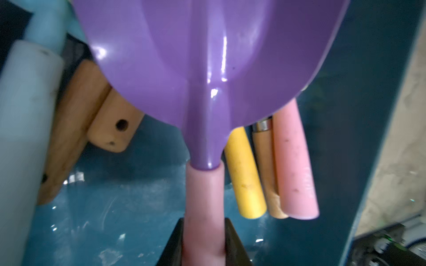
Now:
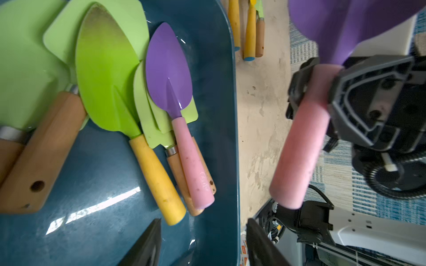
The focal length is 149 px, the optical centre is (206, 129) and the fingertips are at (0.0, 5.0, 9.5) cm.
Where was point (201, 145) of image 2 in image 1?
[306, 128]
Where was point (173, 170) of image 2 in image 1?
[258, 151]
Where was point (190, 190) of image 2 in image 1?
[280, 185]
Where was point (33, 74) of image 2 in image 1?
out of view
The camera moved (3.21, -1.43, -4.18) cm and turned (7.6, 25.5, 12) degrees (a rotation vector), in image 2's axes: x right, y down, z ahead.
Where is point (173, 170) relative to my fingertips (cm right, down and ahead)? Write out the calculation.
In image 1: (258, 151)
Lens distortion: small
Corrected for the turn = (258, 151) rotated by (-7.6, -25.5, -12) degrees = (196, 166)
Shift in x = 196 − 173 = 23 px
Pixels from centre = 196 − 206 = -10 px
Depth = (focal length × move right − pixels from centre × move ahead) ÷ shift = (149 × 3.21 − (-10) × (-4.18)) ÷ 23 = (478.29 − 41.8) ÷ 23 = 436.49 ÷ 23 = 19.0 cm
Right of the camera ≈ -4.2 cm
Down from the camera ≈ 5.0 cm
From the fingertips = (right, down, depth) − fingertips = (-4.2, 5.0, 19.0) − (0.0, 5.0, 9.5) = (-4.2, 0.0, 9.5) cm
Between the fingers? no
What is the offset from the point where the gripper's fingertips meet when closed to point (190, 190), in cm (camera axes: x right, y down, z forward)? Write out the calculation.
In image 1: (280, 185)
Lens distortion: small
Corrected for the turn = (280, 185) rotated by (-7.6, -25.5, -12) degrees = (221, 191)
Shift in x = 221 − 190 = 31 px
Pixels from centre = 221 − 206 = 15 px
Depth = (focal length × move right − pixels from centre × move ahead) ÷ shift = (149 × 3.21 − 15 × (-4.18)) ÷ 31 = (478.29 − (-62.7)) ÷ 31 = 540.99 ÷ 31 = 17.5 cm
Right of the camera ≈ -1.9 cm
Down from the camera ≈ 6.8 cm
From the fingertips = (right, down, depth) − fingertips = (-1.9, 6.8, 17.5) − (0.0, 5.0, 9.5) = (-1.9, 1.8, 8.0) cm
Between the fingers? no
